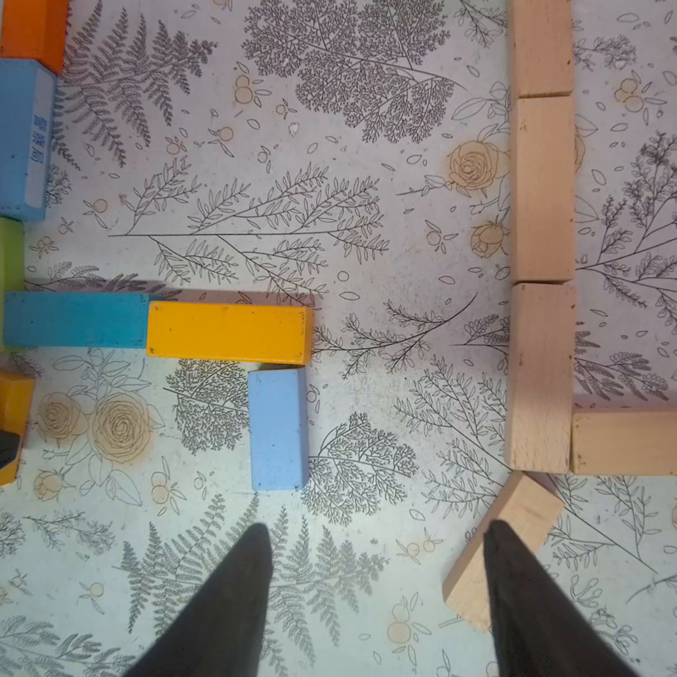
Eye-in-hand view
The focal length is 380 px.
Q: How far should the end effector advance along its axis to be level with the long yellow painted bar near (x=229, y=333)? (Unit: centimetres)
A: Roughly 12.5 centimetres.
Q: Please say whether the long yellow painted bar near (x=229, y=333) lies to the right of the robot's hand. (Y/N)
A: N
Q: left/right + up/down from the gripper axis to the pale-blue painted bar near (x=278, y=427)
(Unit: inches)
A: Go 2.1 inches to the left and 1.9 inches down.
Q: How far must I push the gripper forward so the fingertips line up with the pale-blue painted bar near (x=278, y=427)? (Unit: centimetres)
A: Around 10.0 centimetres forward.
